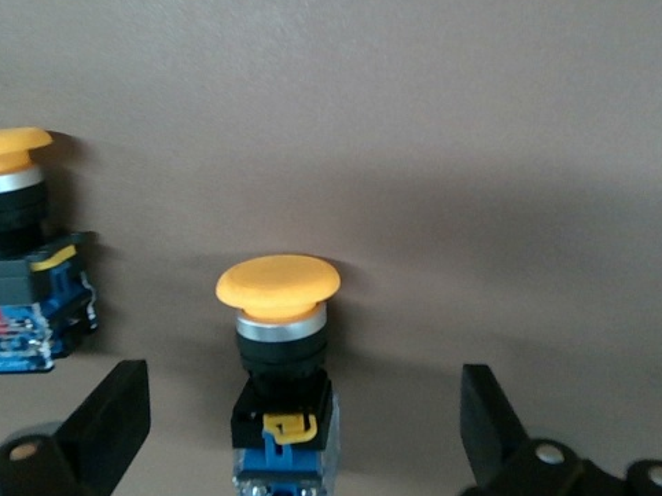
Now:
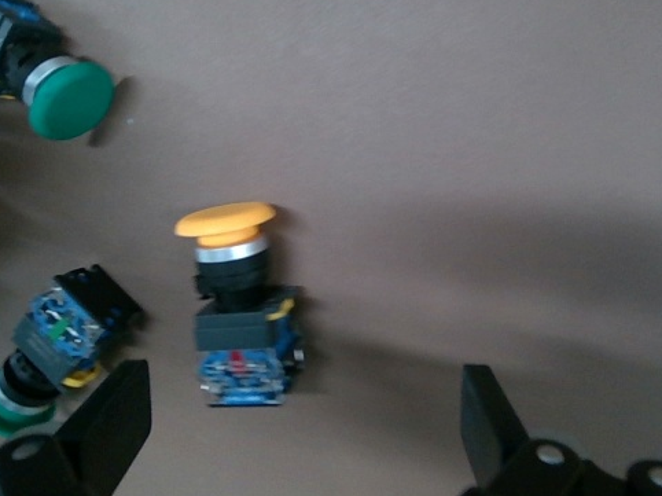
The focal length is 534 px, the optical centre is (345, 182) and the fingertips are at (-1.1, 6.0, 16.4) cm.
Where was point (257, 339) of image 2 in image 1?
[19, 293]
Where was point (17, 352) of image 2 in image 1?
out of view
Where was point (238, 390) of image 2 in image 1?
out of view
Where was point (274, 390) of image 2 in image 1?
[41, 354]
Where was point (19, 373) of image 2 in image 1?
out of view
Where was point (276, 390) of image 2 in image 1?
[45, 354]
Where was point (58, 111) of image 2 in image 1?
out of view
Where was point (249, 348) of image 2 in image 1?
[9, 304]
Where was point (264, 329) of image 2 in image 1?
[27, 280]
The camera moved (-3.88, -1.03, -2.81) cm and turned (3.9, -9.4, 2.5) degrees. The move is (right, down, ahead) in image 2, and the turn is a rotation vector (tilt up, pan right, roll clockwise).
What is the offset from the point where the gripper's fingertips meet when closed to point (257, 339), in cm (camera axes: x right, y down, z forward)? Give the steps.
In image 1: (19, 293)
Lens distortion: small
Without the rotation = (19, 293) rotated by (-3.9, 9.4, -2.5) degrees = (130, 333)
Shift in x = 130 - 257 = -127 px
Pixels from centre = 130 - 345 = -215 px
Depth = (focal length * move right - pixels from centre * move ahead) / shift = (534 * (-3.88) - (-215) * (-2.81)) / (-127) = (-2071.92 - 604.15) / (-127) = -2676.07 / (-127) = 21.1 cm
Right of the camera = (x - centre x) * depth / focal length = (257 - 345) * 21.1 / 534 = -3.5 cm
Down from the camera = (y - centre y) * depth / focal length = (339 - 182) * 21.1 / 534 = 6.2 cm
From the fingertips = (right, down, depth) - fingertips = (-3.5, 6.2, 21.1) - (-1.1, 6.0, 16.4) = (-2.4, 0.2, 4.7) cm
Is that point where the fingertips would close? no
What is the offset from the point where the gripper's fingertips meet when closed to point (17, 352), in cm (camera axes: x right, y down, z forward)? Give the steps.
In image 1: out of view, so can't triangulate
Estimated depth: about 24.4 cm
Right of the camera: about -15.2 cm
Down from the camera: about 7.9 cm
From the fingertips = (right, down, depth) - fingertips = (-15.2, 7.9, 24.4) - (-1.1, 6.0, 16.4) = (-14.1, 1.9, 8.0) cm
Is that point where the fingertips would close? no
